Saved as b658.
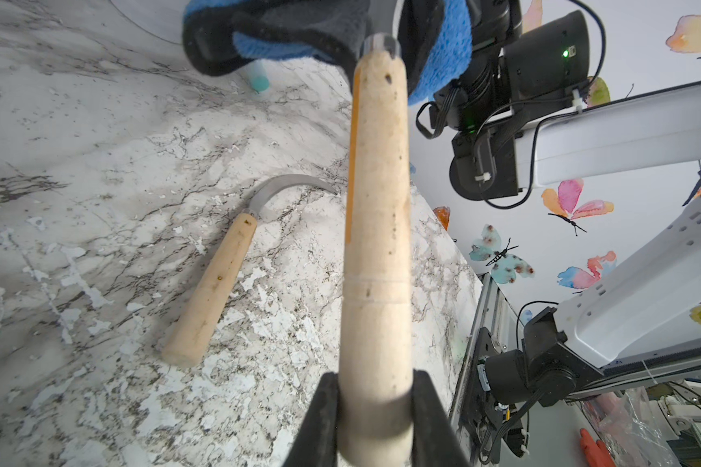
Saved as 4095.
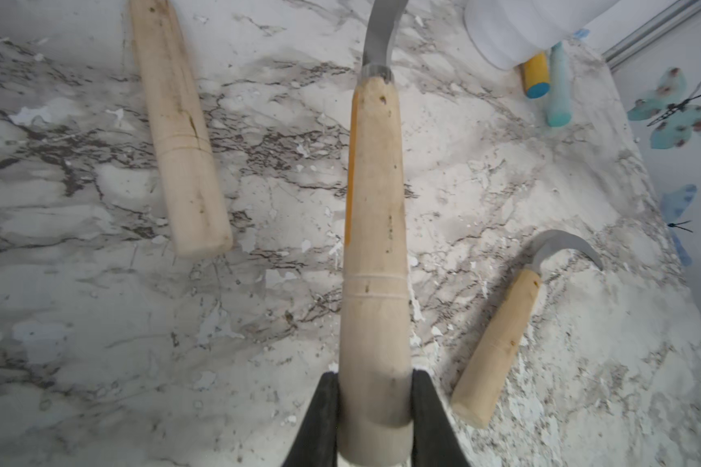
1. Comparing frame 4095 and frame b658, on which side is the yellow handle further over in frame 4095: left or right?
right
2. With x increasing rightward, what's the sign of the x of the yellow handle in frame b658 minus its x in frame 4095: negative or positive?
negative
